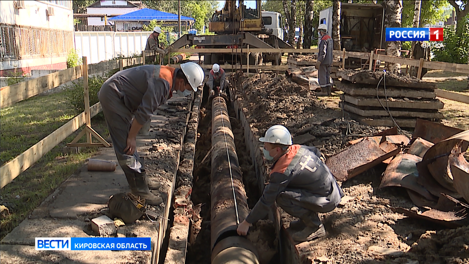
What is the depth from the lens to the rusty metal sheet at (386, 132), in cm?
566.0
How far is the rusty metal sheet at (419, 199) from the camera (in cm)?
419.9
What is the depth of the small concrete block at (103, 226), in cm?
327.7
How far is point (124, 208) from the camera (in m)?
3.48
